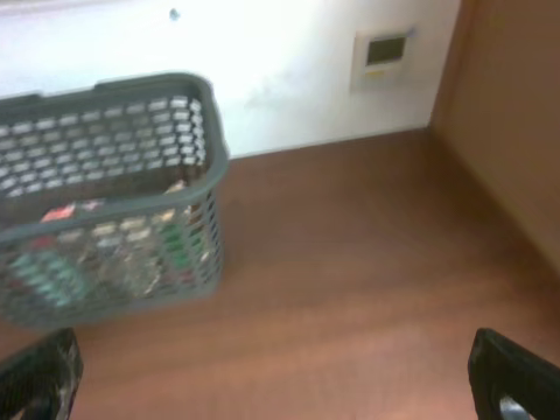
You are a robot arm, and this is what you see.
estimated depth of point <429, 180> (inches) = 32.7
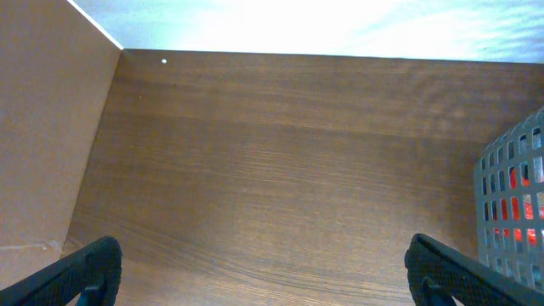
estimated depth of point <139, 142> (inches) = 21.5
